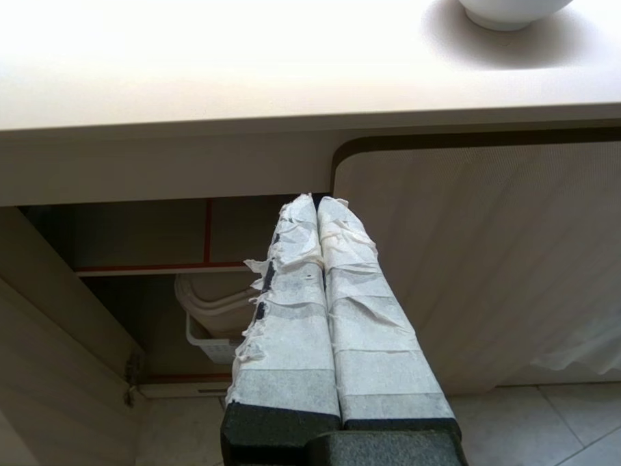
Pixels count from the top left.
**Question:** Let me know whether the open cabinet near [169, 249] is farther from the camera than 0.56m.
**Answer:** Yes

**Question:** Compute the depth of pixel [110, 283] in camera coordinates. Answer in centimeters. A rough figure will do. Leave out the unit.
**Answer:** 108

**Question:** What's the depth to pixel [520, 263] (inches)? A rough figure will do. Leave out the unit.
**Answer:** 21

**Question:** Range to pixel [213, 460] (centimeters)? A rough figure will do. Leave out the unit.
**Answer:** 100

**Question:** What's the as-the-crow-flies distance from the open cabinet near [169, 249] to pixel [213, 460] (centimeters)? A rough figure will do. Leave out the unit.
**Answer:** 55

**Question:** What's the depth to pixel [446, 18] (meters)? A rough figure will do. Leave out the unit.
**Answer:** 0.39

